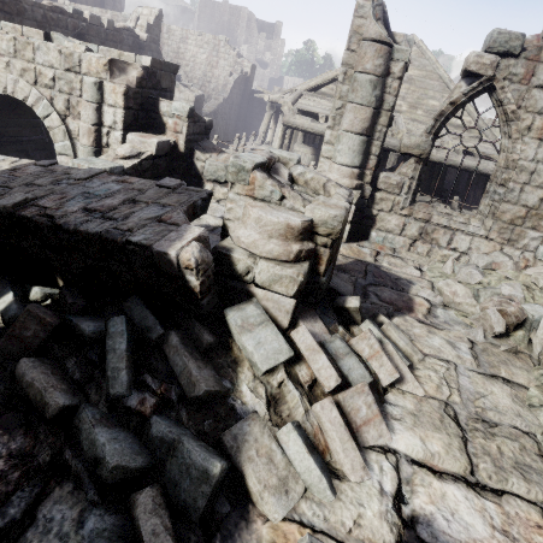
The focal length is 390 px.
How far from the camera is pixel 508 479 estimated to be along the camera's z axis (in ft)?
11.9

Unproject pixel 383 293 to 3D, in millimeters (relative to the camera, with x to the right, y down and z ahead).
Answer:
(2025, 375, 6778)

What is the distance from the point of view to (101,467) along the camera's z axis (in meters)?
2.87

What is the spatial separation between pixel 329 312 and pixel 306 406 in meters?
1.46

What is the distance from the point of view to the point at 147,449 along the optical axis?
3.14m

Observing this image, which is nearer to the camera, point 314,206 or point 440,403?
point 314,206

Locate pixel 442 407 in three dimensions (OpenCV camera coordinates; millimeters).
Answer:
(1960, 1536, 4355)

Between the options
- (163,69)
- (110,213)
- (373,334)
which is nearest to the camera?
(110,213)

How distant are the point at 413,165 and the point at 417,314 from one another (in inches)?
152

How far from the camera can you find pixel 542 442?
4.12 m

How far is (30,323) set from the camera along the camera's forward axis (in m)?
3.93

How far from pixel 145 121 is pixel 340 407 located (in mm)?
8675

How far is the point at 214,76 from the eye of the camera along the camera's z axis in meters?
31.6

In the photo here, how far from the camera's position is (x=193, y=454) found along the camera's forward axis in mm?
2936

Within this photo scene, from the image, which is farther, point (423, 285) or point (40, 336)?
point (423, 285)

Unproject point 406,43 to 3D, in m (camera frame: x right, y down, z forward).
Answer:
(3.12, -5.25, 8.19)

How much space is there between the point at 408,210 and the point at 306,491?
713 centimetres

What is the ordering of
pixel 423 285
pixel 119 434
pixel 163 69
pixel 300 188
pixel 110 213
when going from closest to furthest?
pixel 119 434 → pixel 110 213 → pixel 300 188 → pixel 423 285 → pixel 163 69

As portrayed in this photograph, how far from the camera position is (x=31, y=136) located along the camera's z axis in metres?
12.2

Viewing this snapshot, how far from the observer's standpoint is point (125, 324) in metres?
3.64

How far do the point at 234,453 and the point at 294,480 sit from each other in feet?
1.74

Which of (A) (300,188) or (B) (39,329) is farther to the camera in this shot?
(A) (300,188)

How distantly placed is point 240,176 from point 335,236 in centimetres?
124
